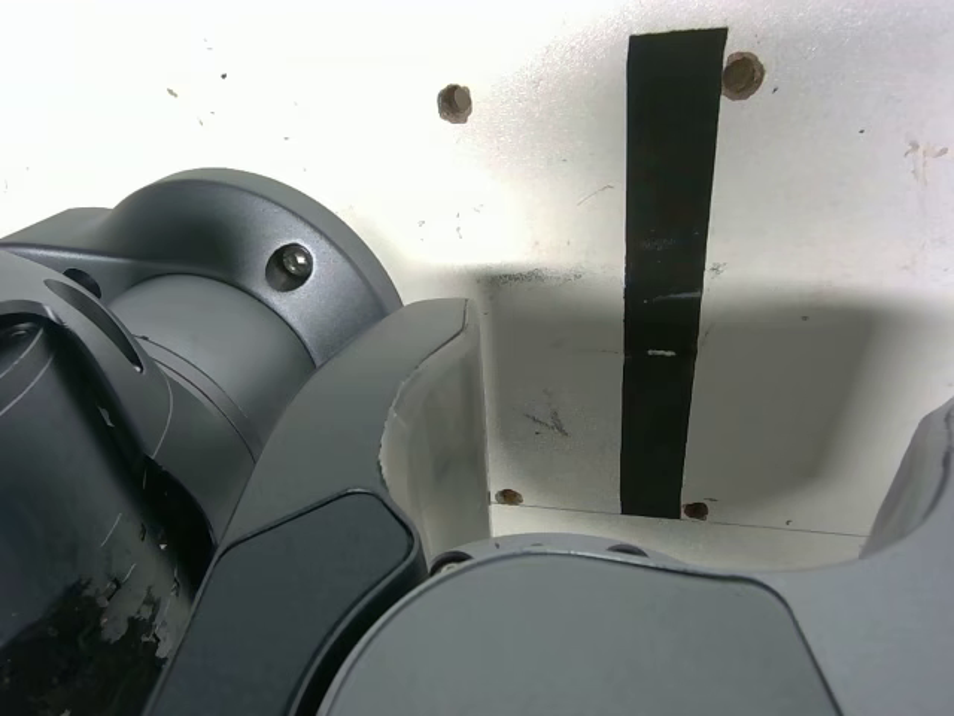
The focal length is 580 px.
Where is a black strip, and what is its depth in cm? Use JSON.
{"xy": [667, 269], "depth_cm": 15.2}
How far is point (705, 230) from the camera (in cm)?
14.4
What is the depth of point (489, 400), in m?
0.189
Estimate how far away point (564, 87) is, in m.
0.132
